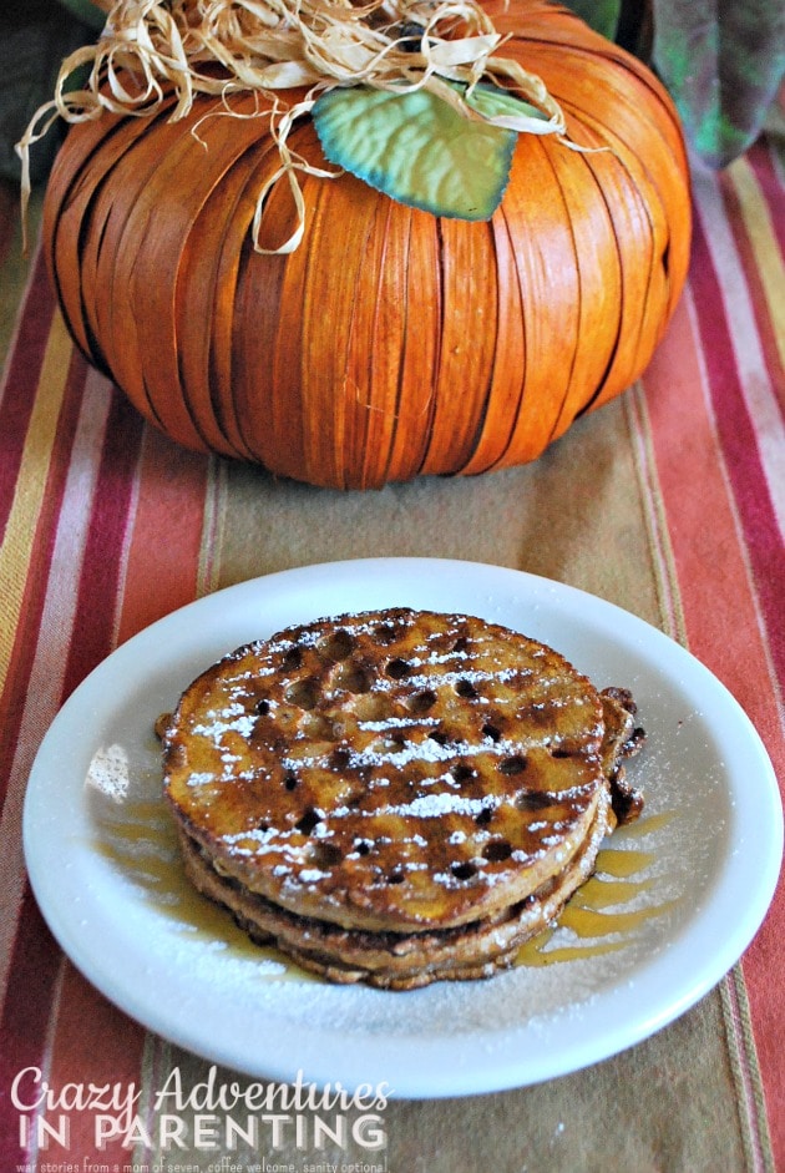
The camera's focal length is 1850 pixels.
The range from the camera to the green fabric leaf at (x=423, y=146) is 50 centimetres.
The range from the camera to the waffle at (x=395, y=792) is 42 centimetres.
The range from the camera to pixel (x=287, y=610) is 50 centimetres.
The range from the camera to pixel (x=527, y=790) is 42 centimetres.
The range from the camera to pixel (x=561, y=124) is 52 centimetres.
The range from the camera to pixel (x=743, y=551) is 56 centimetres.
